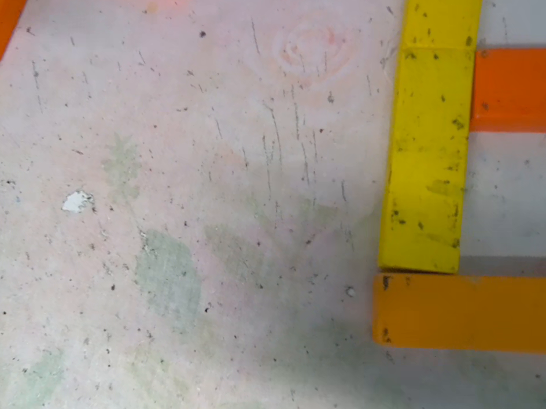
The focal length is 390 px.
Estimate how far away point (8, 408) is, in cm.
20.1
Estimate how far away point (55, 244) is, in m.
0.21
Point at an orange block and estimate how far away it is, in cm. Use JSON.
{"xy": [433, 312], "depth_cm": 15.9}
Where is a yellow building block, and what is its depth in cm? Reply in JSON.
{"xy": [421, 208], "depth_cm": 16.4}
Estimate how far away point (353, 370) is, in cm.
17.4
